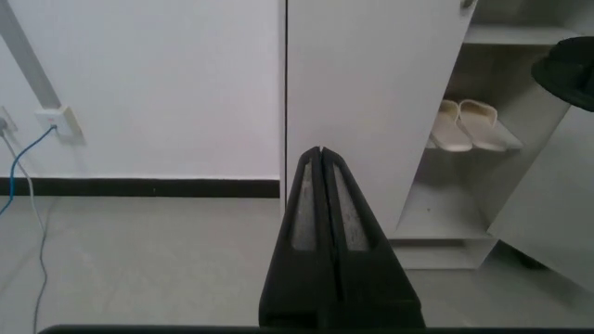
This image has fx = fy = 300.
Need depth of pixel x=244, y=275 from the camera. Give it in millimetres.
Depth: 731 mm.
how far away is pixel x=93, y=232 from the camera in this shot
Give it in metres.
0.812 m or so.
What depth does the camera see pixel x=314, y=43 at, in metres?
Its depth is about 0.384 m.
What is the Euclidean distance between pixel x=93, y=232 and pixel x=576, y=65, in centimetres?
Approximately 98.8 cm.
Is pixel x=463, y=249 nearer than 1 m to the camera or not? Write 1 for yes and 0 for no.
1
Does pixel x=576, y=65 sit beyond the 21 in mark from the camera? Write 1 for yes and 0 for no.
0
